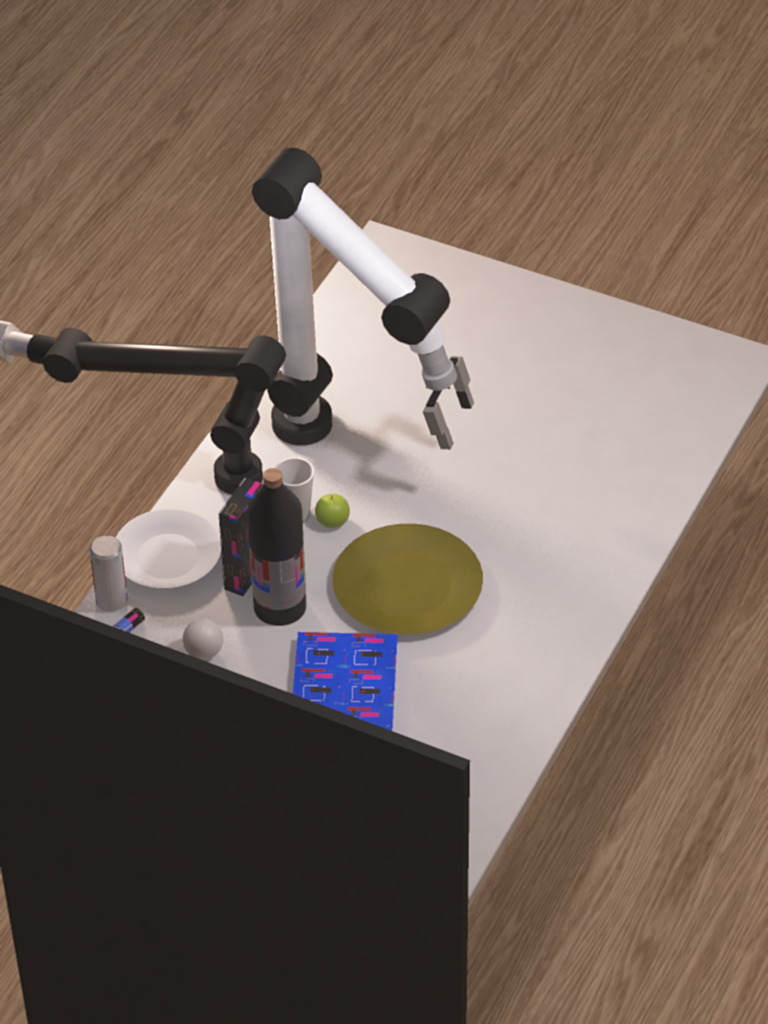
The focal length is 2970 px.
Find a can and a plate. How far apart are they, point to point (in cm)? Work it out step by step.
Can: pixel (108, 573), depth ≈ 483.6 cm
Plate: pixel (407, 579), depth ≈ 494.4 cm
Gap across the image ≈ 48.8 cm
Depth gap = 494.4 − 483.6 = 10.8 cm
Total distance = √(gap across the image² + depth gap²) = √(48.8² + 10.8²) = 50.0 cm
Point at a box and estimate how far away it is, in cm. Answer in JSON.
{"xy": [237, 538], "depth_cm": 482.6}
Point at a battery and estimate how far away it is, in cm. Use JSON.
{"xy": [130, 620], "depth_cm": 486.1}
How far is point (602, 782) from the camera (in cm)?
578.6
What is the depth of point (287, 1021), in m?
4.902
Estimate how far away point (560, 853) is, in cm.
566.8
